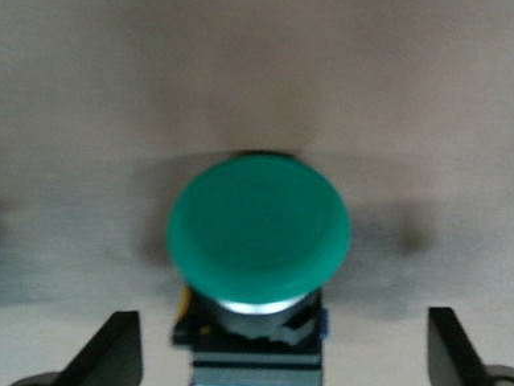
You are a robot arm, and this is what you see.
Query: lateral offset of the green-capped button at (258, 226) from the gripper fingers?
Result: Left by 0.2 cm
Query: Please tell me how far I should go up or down in the end effector's frame to center on the green-capped button at (258, 226).
Result: Up by 4.7 cm
